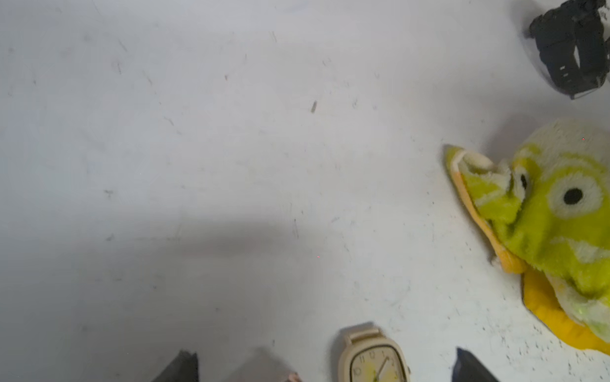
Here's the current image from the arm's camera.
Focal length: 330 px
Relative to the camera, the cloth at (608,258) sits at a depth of 6 in.
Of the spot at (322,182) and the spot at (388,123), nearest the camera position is the spot at (322,182).
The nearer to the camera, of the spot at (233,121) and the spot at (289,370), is the spot at (289,370).
